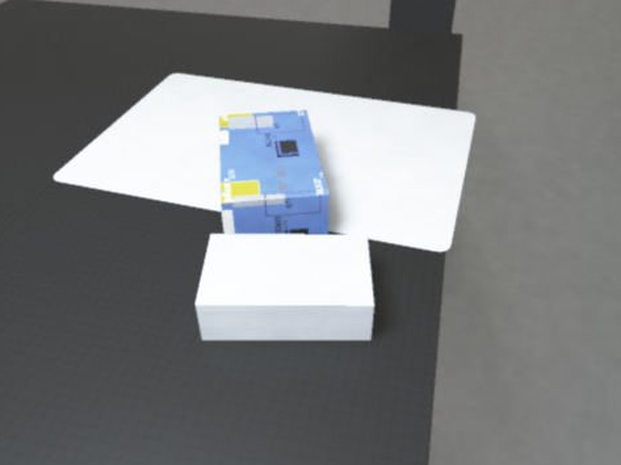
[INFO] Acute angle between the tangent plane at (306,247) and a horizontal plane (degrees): 0 deg
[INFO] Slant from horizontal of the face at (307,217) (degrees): 90 deg
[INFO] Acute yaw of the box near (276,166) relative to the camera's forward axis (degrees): 7 deg
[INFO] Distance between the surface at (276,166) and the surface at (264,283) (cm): 16 cm
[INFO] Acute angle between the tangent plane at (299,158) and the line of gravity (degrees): 90 deg
